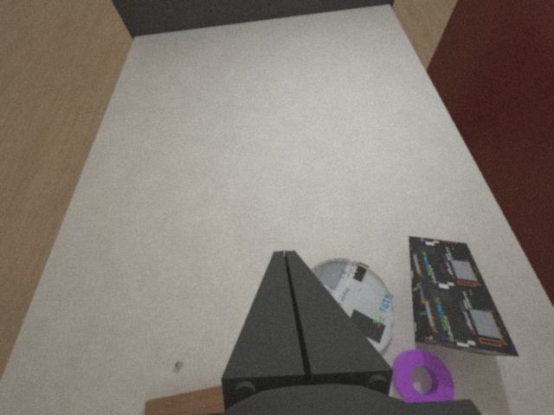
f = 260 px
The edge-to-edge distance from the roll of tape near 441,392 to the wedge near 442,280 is 0.009 m.
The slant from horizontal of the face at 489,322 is 21°.
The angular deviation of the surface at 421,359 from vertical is 90°.
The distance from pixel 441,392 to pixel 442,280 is 0.137 m.
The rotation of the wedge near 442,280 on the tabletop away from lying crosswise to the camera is 80°.
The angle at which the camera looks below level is 61°.
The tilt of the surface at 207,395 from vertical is 90°.
